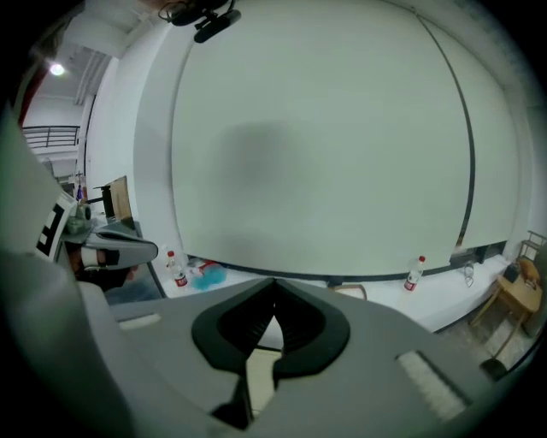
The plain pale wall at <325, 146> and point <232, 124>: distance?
Approximately 39.0 cm.
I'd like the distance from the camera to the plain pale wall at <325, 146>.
Approximately 42.2 cm.
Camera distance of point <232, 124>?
Approximately 46.3 cm.
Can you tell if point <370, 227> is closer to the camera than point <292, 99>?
No.
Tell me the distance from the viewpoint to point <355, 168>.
Approximately 41.9 cm.
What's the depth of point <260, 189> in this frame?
Approximately 51.4 cm.
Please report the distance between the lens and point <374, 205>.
Approximately 43.5 cm.
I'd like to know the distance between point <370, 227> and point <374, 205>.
Approximately 9.4 cm.
